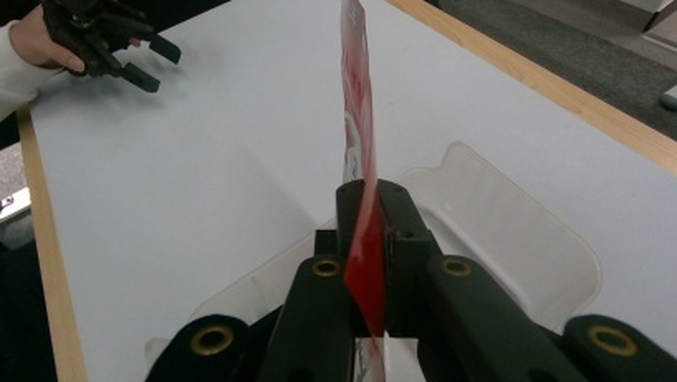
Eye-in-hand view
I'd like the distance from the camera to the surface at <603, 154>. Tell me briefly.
The depth of the surface at <603, 154> is 349 mm.
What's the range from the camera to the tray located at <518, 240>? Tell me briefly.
Seen from the camera, the tray located at <518, 240> lies at a depth of 290 mm.
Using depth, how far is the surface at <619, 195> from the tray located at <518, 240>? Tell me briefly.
The surface at <619, 195> and the tray located at <518, 240> are 119 mm apart.
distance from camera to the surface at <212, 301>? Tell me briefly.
Relative to the camera, the surface at <212, 301> sits at a depth of 301 mm.
